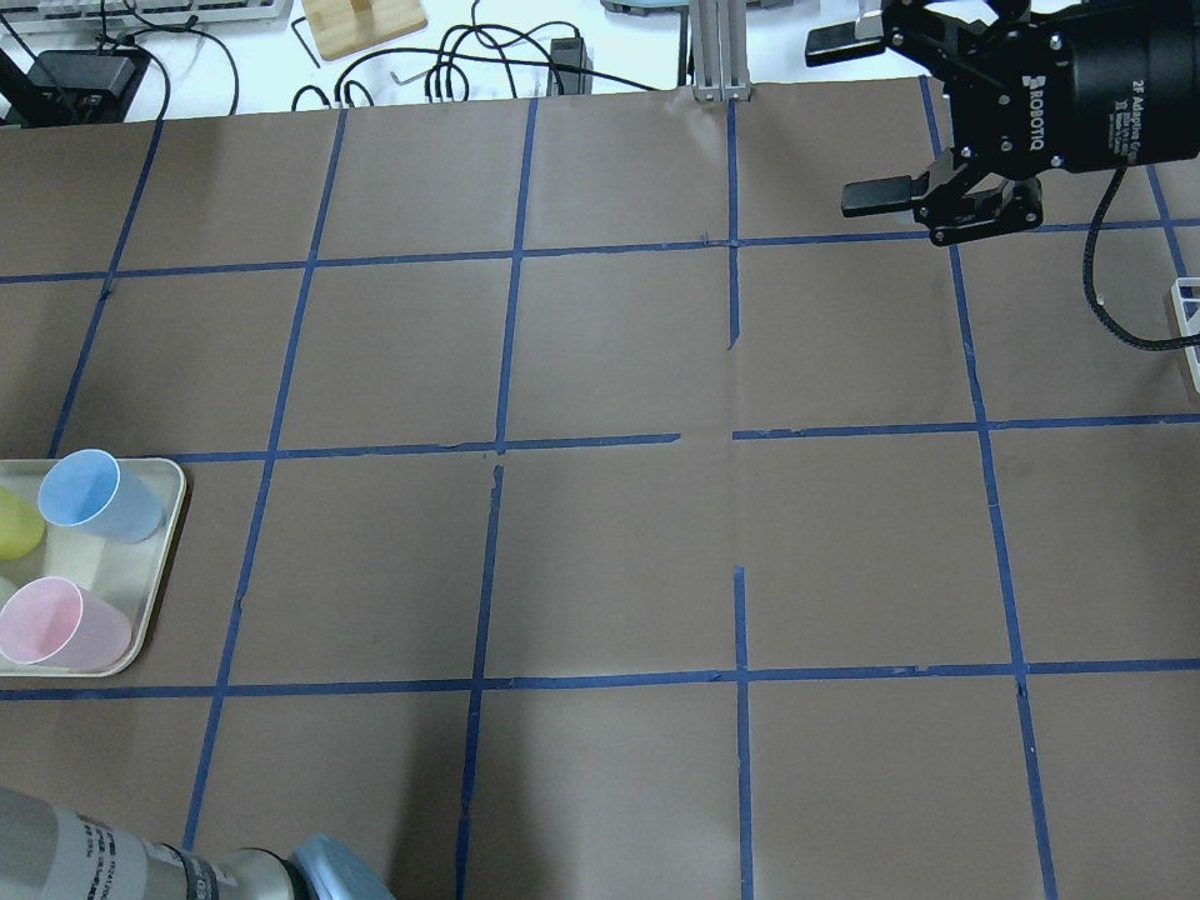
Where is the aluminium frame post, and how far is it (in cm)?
(719, 39), 98.8 cm
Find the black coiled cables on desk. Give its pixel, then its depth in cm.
(555, 45), 121.4 cm
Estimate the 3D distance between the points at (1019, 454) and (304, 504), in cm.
71.4
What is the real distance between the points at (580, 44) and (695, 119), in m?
0.284
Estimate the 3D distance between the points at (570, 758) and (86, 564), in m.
0.530
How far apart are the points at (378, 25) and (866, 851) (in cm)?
124.7
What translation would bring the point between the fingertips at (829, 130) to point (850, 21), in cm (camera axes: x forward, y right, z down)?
-5.0, 0.3, -3.2
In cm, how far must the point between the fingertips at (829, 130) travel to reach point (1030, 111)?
9.9
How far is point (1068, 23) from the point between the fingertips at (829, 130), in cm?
12.1
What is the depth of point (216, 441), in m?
0.911
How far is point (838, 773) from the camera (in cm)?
74.5
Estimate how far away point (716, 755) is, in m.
0.758
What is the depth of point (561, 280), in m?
0.977
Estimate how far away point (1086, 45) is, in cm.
37.7
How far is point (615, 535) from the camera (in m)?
0.845
